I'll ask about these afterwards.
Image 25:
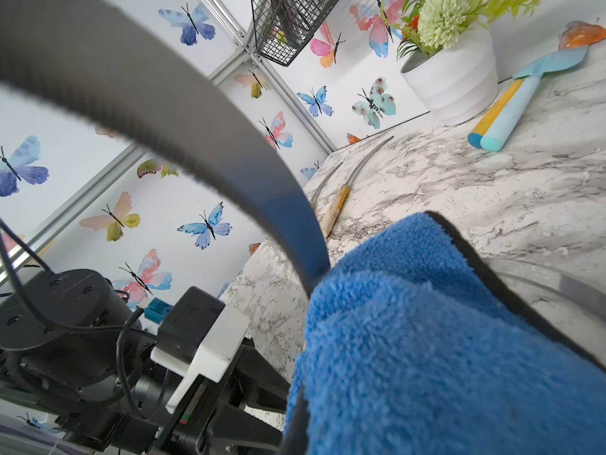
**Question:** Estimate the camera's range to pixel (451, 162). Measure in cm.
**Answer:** About 34.9 centimetres

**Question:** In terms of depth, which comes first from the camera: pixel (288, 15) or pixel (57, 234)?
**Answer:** Pixel (288, 15)

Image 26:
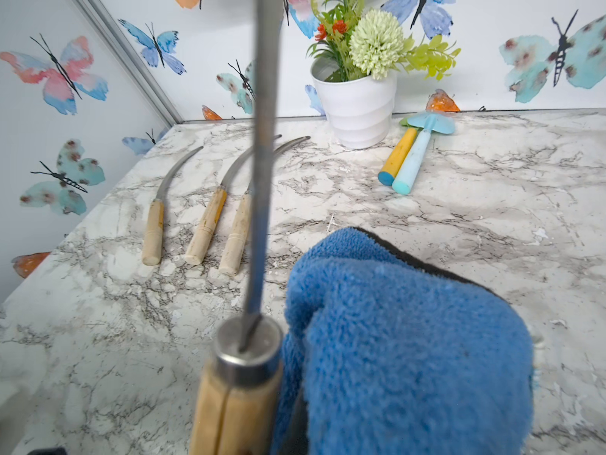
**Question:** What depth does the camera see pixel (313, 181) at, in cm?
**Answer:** About 40.8 centimetres

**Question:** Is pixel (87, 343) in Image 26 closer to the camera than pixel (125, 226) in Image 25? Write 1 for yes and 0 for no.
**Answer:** 1

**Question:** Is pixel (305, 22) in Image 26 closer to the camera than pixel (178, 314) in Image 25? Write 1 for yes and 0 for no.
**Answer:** 0

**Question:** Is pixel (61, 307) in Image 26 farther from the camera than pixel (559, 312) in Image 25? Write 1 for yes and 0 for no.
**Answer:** 1

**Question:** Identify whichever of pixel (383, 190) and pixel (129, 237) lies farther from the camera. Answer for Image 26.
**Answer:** Pixel (129, 237)

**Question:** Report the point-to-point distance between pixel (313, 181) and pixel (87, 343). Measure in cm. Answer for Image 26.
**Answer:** About 36.6 centimetres

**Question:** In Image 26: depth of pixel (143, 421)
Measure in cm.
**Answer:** About 27.9 centimetres

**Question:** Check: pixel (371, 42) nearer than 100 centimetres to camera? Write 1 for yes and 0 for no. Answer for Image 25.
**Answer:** 1

